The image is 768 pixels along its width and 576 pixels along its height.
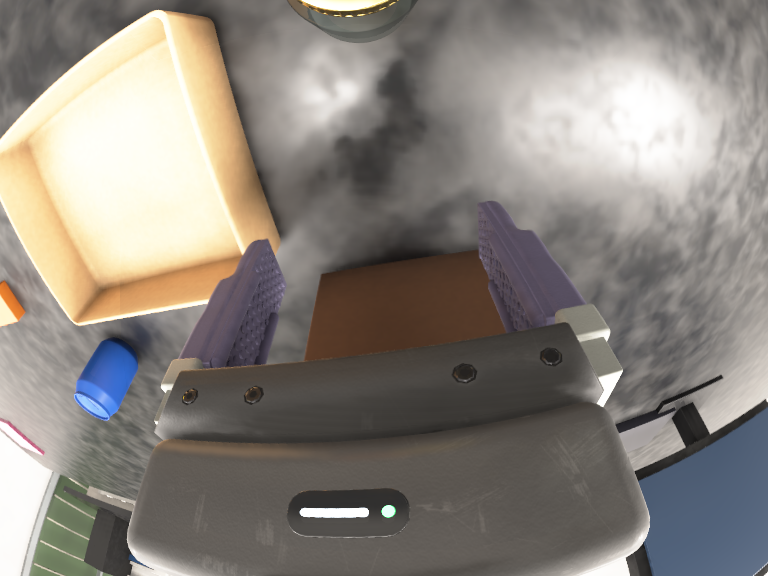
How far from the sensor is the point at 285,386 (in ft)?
0.215

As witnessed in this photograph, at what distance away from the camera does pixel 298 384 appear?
0.215 ft

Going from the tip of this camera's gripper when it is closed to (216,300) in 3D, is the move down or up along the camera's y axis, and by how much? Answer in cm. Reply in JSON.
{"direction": "down", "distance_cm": 2.4}

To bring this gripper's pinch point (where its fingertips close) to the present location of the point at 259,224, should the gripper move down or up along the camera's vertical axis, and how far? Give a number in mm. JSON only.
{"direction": "up", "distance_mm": 22}

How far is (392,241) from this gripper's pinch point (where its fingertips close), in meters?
0.101

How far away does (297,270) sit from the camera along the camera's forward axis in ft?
0.869

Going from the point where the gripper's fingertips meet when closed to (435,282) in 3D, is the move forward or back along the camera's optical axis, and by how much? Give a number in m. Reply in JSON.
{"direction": "forward", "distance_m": 0.080}

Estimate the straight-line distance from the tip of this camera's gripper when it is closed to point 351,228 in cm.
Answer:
9.6

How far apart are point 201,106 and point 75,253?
0.751 feet

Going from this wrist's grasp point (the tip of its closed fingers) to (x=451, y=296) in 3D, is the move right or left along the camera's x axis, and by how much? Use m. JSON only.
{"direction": "right", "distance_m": 0.048}

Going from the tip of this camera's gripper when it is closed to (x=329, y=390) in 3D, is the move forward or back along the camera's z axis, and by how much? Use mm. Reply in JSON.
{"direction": "back", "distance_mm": 89}

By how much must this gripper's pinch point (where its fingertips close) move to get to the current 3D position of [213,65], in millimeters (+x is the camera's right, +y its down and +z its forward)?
(-95, -110, -4)

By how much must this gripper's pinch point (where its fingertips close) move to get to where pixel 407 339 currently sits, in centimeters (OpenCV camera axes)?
(1.8, 5.0, 4.3)

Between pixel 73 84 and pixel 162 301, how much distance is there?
0.172 metres

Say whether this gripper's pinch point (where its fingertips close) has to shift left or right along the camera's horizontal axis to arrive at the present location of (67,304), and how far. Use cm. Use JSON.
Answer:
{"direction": "left", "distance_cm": 28.7}

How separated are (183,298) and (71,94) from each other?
0.182m

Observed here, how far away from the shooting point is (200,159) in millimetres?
198

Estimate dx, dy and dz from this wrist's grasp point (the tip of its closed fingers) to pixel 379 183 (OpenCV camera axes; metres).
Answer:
(0.001, -0.052, 0.070)

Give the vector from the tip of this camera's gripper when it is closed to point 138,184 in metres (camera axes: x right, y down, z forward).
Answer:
(-0.186, -0.061, 0.051)

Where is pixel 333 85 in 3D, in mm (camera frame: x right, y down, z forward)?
(-31, -125, 180)
